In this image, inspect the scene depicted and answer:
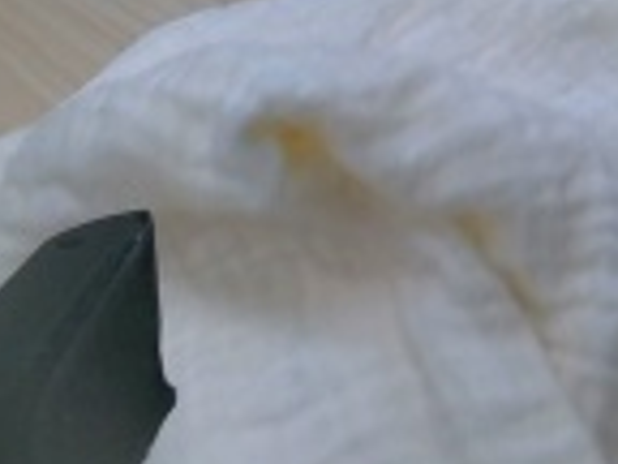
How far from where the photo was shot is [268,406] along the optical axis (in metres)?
0.189

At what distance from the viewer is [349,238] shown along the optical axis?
0.643 feet

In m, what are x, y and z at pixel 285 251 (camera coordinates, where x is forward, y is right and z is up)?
(0.200, -0.005, -0.004)

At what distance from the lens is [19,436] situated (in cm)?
6.9

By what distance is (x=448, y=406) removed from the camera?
0.585 ft

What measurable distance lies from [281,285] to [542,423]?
64 mm

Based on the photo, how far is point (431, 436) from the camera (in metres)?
0.176

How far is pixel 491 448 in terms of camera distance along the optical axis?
0.171m

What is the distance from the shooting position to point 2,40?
0.930ft

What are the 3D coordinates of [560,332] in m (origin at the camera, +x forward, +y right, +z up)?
(0.180, 0.049, -0.020)

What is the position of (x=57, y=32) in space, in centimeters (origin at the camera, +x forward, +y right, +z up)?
(27.8, -7.3, 5.9)

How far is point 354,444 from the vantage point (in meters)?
0.179

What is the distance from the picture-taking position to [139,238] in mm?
97

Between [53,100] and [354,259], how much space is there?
0.357ft
